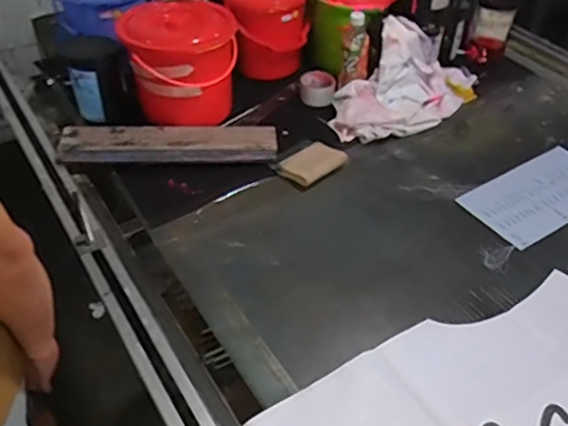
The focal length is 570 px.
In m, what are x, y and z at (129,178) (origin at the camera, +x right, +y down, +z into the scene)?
(-0.286, -0.063, 1.077)

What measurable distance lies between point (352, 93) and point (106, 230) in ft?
1.877

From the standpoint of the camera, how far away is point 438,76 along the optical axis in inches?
49.56

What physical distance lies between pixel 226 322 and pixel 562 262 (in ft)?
1.826

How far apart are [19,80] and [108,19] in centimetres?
27.1

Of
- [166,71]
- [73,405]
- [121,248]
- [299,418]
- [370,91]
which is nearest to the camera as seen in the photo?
[299,418]

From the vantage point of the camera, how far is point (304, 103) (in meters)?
1.256

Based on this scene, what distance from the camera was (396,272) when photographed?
904mm

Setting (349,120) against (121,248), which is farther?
(349,120)

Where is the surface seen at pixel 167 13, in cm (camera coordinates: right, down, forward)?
(-22.5, -38.9, 113.3)

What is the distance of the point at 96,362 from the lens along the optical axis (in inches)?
59.30

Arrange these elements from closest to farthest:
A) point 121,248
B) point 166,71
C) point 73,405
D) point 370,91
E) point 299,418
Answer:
point 299,418, point 121,248, point 166,71, point 370,91, point 73,405

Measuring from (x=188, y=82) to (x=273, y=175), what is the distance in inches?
9.33

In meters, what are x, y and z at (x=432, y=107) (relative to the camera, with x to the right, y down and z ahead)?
(0.329, -0.232, 1.240)

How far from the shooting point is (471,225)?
3.198ft

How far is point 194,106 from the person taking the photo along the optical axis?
45.24 inches

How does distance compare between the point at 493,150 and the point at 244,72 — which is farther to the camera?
the point at 244,72

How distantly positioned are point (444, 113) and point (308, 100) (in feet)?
0.998

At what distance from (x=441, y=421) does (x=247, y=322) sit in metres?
0.306

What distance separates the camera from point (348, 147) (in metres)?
1.141

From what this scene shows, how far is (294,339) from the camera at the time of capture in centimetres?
81.8

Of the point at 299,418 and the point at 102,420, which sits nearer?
the point at 299,418

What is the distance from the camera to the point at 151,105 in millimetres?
1150
